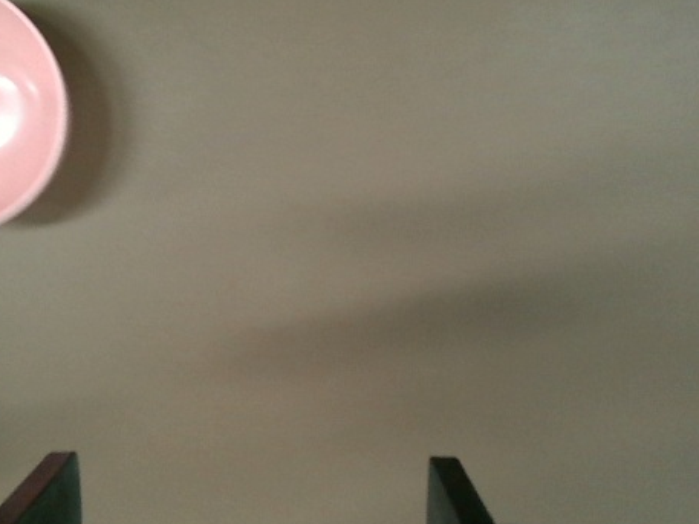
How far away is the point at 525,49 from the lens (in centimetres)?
38.0

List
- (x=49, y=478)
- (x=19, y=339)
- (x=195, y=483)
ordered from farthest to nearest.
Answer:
1. (x=195, y=483)
2. (x=19, y=339)
3. (x=49, y=478)

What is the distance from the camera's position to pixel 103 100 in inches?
13.92

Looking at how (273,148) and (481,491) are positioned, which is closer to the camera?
(273,148)

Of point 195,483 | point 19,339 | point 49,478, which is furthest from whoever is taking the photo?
point 195,483

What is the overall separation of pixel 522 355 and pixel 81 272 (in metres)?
0.29

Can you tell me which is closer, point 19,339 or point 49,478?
point 49,478

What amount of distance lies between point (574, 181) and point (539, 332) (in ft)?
0.34

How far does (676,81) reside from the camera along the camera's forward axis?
0.40 m

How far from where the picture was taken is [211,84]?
1.182ft

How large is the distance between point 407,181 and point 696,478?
0.987 ft

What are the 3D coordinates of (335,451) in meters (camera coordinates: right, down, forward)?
(-0.010, 0.129, 0.405)

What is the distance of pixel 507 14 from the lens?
37.6 centimetres

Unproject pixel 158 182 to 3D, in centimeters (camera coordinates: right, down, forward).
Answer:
(-12.1, -5.0, 36.5)

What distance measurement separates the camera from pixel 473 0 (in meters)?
0.37

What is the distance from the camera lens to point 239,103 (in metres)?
0.36

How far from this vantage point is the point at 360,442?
406 mm

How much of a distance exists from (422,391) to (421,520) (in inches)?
3.75

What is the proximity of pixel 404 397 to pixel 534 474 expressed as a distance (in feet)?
0.36

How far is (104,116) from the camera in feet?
1.17

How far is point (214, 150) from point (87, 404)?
0.616 ft

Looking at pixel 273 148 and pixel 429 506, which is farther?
pixel 273 148

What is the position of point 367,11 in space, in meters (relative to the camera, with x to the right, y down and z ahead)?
(0.011, -0.155, 0.365)
